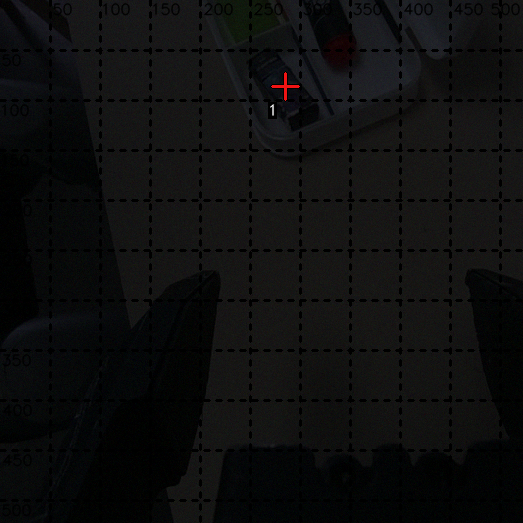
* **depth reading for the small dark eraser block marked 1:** 8 inches
